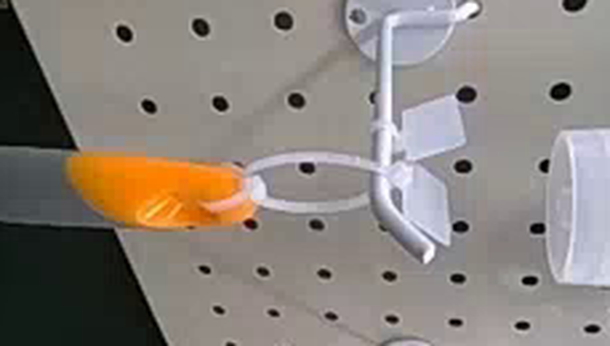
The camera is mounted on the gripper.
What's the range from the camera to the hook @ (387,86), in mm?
The distance between the lens and the hook @ (387,86) is 147 mm.

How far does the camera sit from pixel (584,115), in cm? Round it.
The camera is separated from pixel (584,115) by 19 cm.

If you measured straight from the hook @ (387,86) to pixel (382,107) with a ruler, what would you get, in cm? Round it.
The Euclidean distance from the hook @ (387,86) to pixel (382,107) measures 1 cm.

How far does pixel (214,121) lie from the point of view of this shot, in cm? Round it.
In this image, the depth of pixel (214,121) is roughly 22 cm.

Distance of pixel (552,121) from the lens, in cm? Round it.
Looking through the camera, pixel (552,121) is about 20 cm away.

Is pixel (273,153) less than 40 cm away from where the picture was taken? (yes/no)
Yes

